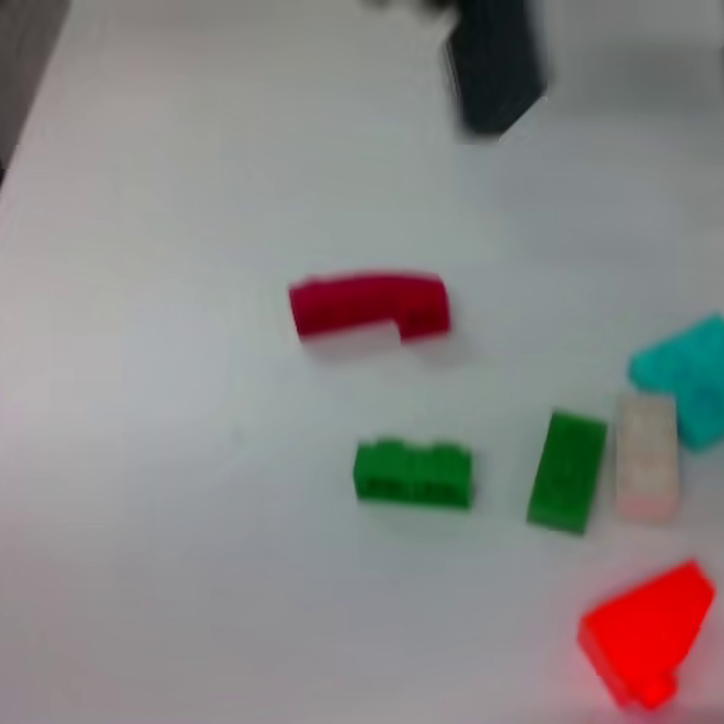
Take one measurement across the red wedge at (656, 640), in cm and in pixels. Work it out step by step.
Actual size ≈ 2.8 cm
Opposite edges: (596, 671), (704, 617)
Size in the image = √((704 − 596)² + (671 − 617)²) = 121 px
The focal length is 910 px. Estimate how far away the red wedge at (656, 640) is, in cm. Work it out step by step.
Distance = focal length × actual size / size in the image = 910 × 2.8 / 121 = 21.1 cm
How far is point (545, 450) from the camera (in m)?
0.246
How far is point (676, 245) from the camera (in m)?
0.298
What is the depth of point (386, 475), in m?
0.242
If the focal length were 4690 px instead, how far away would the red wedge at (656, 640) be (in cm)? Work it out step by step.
Distance = focal length × actual size / size in the image = 4690 × 2.8 / 121 = 108.5 cm
